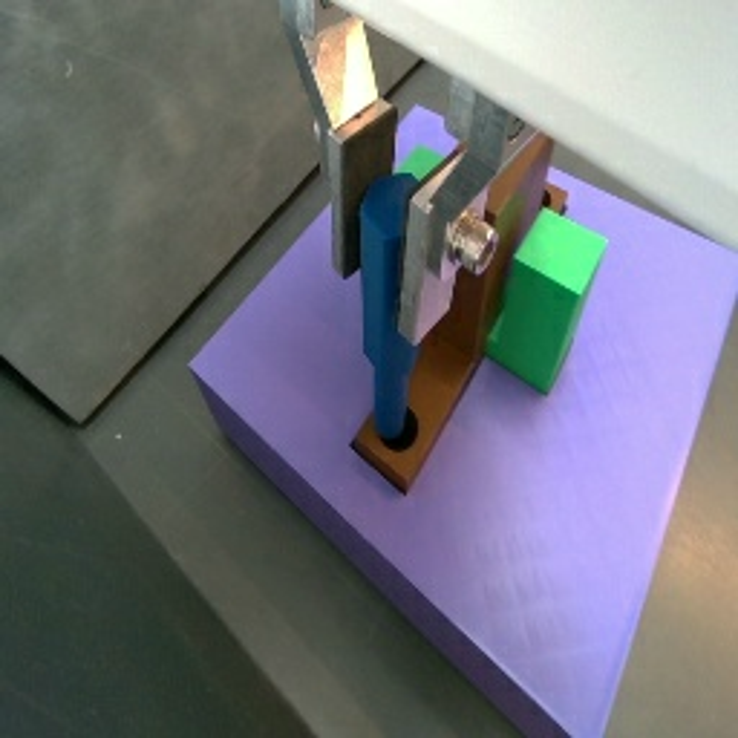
[request] the depth at pixel (x=252, y=603)?
a) 0.244 m b) 0.497 m c) 0.348 m
[reply] a
[request] the depth at pixel (x=136, y=508)?
a) 0.589 m b) 0.128 m c) 0.060 m d) 0.275 m
[reply] d
[request] the depth at pixel (x=713, y=425)?
a) 0.269 m b) 0.125 m c) 0.058 m d) 0.027 m
[reply] a
[request] the depth at pixel (x=157, y=537)?
a) 0.550 m b) 0.265 m c) 0.128 m d) 1.140 m
[reply] b
